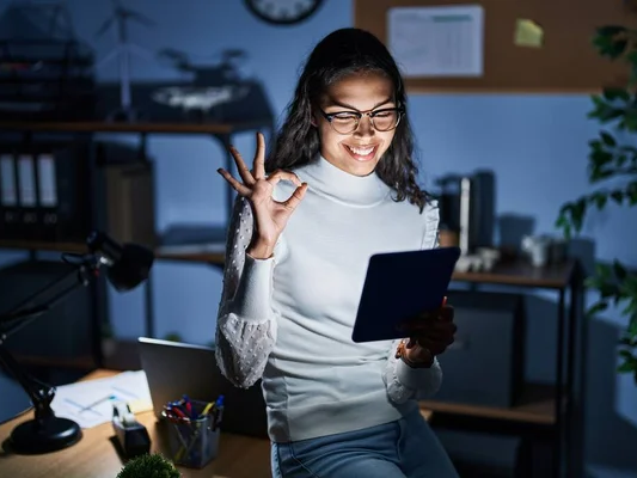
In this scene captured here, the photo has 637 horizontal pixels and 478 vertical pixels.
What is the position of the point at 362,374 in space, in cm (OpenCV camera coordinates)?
(8, 26, 176)

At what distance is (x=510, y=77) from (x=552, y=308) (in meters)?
0.77

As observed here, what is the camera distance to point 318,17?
309 centimetres

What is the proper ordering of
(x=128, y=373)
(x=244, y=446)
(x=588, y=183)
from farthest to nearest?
1. (x=588, y=183)
2. (x=128, y=373)
3. (x=244, y=446)

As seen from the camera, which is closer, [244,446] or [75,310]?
[244,446]

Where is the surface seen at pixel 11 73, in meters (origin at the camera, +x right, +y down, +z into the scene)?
(-1.07, -0.57, 3.21)

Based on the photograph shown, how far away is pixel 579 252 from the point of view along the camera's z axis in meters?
3.00

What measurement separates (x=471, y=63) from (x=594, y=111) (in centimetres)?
60

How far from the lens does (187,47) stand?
3258 millimetres

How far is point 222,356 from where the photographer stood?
1655mm

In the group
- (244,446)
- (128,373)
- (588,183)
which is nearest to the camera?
(244,446)

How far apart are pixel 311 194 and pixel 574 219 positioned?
1079mm

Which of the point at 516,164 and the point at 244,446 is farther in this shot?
the point at 516,164

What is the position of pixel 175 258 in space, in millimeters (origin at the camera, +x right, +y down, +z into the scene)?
(-468, 64, 3025)

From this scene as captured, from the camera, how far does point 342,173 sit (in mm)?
1776

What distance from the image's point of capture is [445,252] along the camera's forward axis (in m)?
1.51

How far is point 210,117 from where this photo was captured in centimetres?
323

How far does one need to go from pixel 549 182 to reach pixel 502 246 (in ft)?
0.83

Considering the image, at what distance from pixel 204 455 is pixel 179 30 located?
1925 millimetres

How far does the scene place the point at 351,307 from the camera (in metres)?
1.76

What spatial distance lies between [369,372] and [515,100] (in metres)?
1.50

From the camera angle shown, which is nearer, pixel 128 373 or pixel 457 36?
pixel 128 373

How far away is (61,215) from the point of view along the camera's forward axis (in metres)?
3.11
